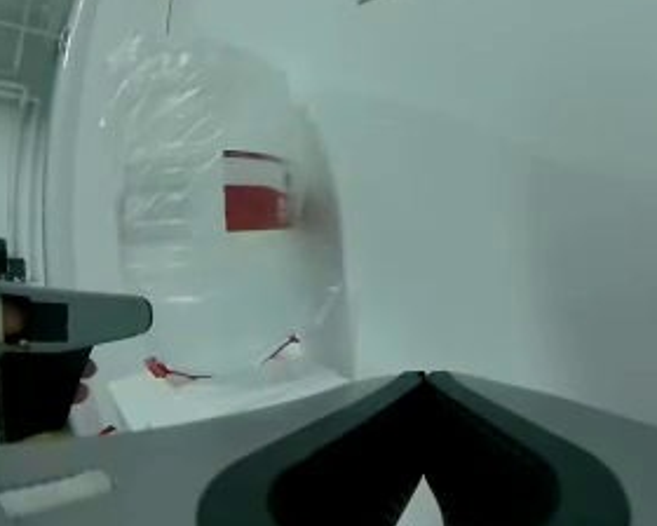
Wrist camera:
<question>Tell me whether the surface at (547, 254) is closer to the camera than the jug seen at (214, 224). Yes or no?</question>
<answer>yes</answer>
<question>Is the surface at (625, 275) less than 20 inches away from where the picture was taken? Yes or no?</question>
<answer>yes</answer>
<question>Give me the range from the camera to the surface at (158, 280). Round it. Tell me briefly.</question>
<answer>It's about 17 inches away.</answer>
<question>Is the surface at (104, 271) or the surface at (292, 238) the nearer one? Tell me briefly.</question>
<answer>Closer: the surface at (292, 238)</answer>
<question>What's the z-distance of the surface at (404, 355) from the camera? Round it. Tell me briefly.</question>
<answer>18 inches or so.</answer>
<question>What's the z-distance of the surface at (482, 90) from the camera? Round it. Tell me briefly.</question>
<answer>The depth is 14 inches.</answer>
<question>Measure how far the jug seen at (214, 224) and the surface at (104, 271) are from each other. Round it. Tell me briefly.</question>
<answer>My estimate is 32 inches.</answer>
